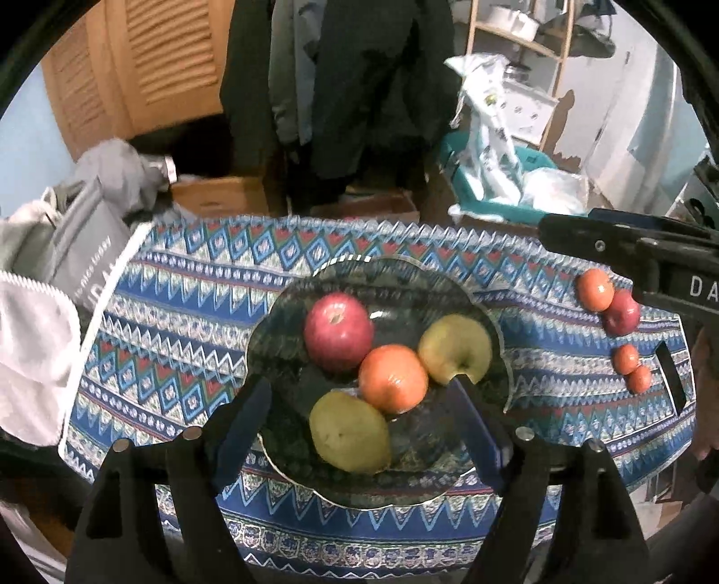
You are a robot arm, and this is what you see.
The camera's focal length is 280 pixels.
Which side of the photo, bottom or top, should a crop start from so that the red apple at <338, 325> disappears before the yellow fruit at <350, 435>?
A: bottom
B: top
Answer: B
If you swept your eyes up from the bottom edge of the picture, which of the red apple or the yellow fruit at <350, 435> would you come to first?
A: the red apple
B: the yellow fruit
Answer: B
